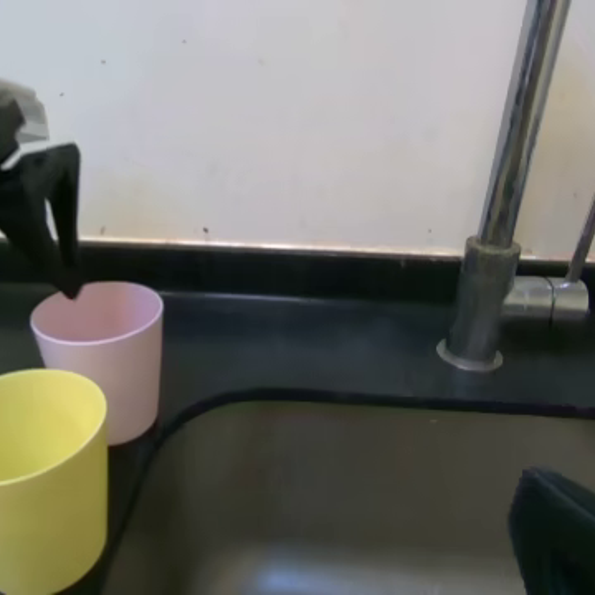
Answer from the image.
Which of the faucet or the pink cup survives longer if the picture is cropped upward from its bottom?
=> the faucet
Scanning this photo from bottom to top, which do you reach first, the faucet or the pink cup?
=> the pink cup
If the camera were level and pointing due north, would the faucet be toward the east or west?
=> east
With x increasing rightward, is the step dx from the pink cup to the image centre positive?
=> yes
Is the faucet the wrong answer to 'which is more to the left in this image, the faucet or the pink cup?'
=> yes
